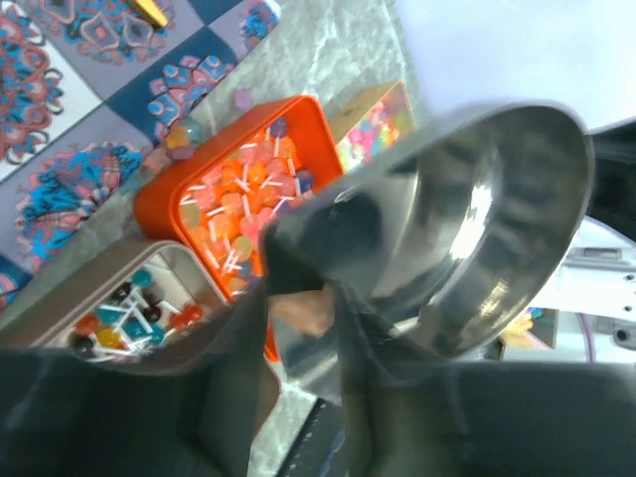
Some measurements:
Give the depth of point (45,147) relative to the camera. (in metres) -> 0.243 metres
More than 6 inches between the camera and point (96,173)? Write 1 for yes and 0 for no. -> 1
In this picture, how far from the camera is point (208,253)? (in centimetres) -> 33.7 centimetres
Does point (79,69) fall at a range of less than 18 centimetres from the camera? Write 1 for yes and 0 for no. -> 0
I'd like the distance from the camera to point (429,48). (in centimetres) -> 64.8 centimetres
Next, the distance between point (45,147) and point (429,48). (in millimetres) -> 604 millimetres
